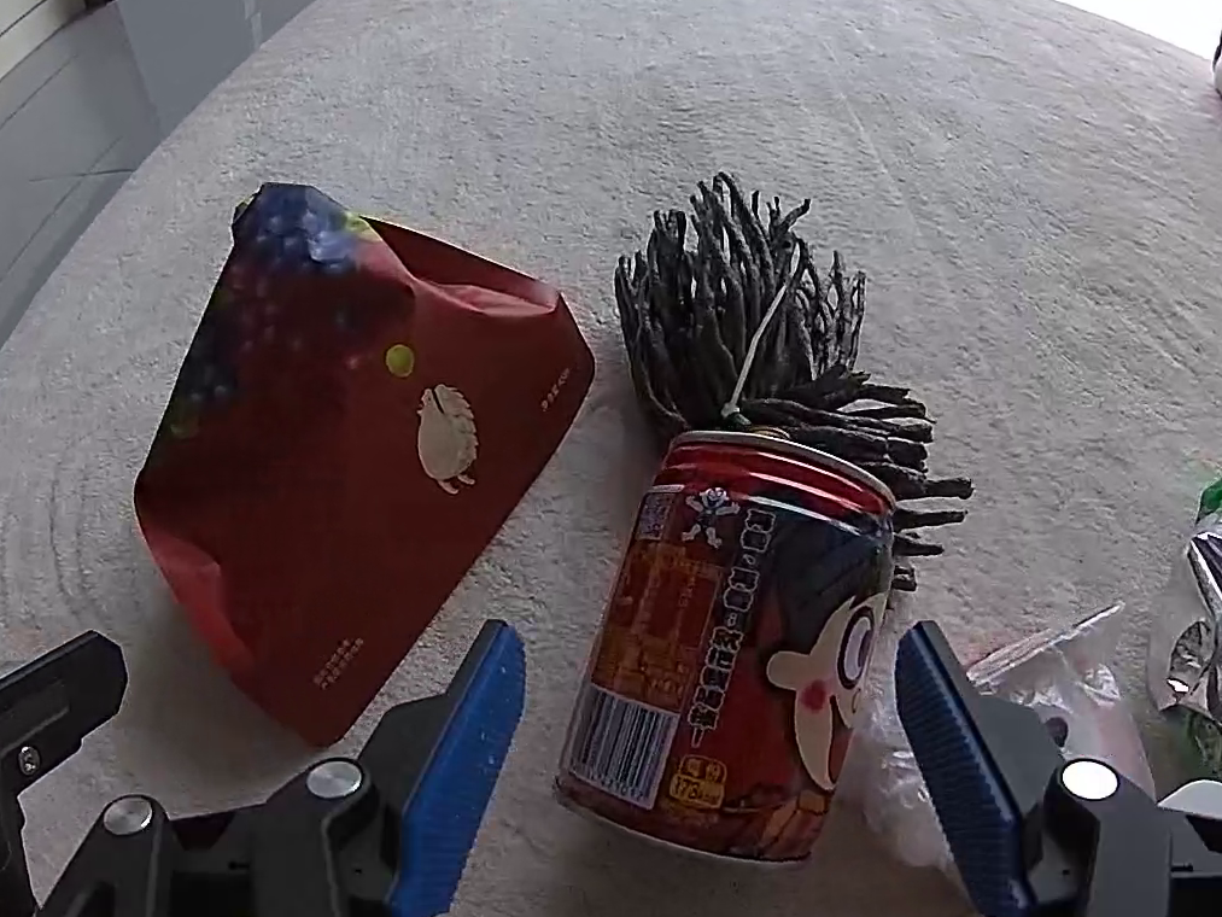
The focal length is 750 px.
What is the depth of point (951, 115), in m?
0.392
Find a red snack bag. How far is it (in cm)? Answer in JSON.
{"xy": [379, 389], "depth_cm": 19.1}
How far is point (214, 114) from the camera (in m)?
0.365
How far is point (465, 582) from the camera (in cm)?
21.7
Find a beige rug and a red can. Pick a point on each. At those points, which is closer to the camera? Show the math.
Beige rug: at (1116, 317), depth ≈ 30.7 cm
Red can: at (720, 699), depth ≈ 13.9 cm
Depths: 13.9 < 30.7
Closer to the camera: red can
